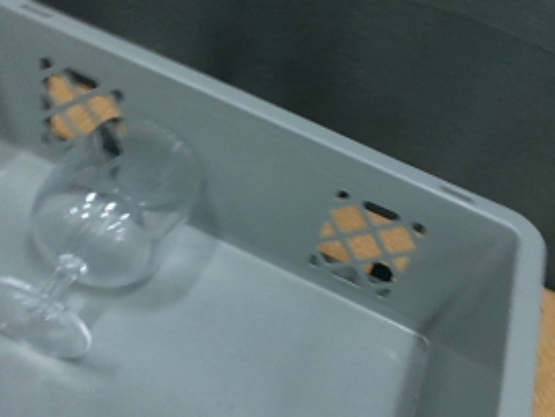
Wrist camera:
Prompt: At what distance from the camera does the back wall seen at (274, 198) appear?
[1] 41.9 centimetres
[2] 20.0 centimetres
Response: 1

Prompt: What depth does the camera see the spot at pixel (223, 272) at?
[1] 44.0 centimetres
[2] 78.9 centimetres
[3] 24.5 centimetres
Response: 1

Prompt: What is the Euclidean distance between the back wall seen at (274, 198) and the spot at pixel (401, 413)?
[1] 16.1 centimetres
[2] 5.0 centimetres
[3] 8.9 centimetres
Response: 1

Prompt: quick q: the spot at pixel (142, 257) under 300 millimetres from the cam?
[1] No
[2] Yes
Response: 1

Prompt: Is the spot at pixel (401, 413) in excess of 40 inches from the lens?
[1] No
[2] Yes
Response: 1

